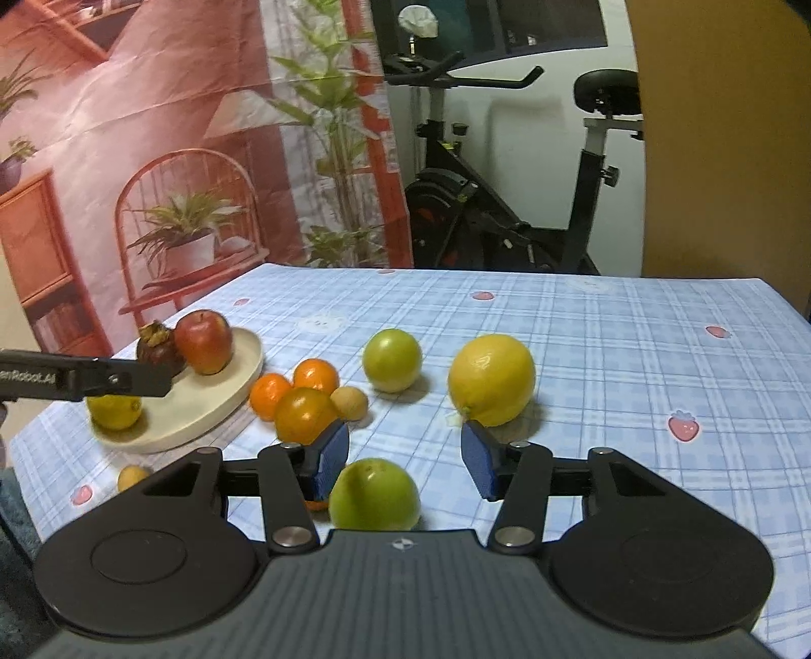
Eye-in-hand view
> Wiping the photo from its left edge toward its right edge, which gets reached sooner, the dark wrinkled fruit at (156, 346) or the green fruit at (393, 355)?
The dark wrinkled fruit.
> If a vertical line is drawn on the image halfway between the dark wrinkled fruit at (156, 346) and the green fruit at (393, 355), is the dark wrinkled fruit at (156, 346) to its left or right?
Left.
